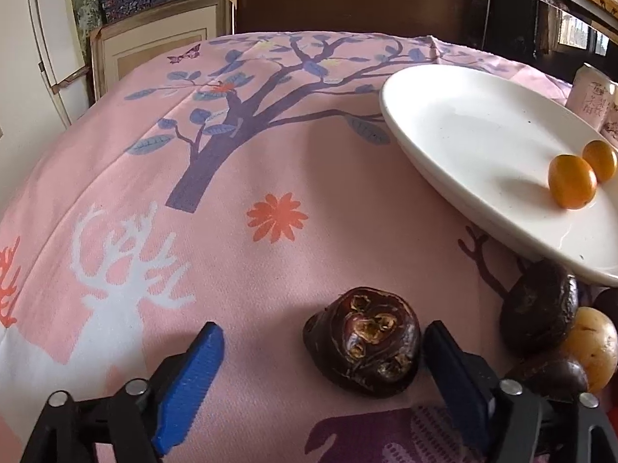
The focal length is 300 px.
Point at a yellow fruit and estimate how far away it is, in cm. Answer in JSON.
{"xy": [570, 178], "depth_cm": 13.8}
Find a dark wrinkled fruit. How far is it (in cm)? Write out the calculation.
Position in the image: (364, 341)
Edges: (325, 376), (414, 313)
Size in the image = sqrt((414 - 325)^2 + (376 - 313)^2) = 109 px
True size ≈ 3.9 cm
Distance from the camera = focal length * true size / size in the image = 300 * 3.9 / 109 = 10.7 cm
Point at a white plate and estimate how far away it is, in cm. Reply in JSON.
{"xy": [477, 134], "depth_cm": 20.8}
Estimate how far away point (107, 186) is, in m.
0.172
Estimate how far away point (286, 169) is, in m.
0.180
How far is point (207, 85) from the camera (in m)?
0.276
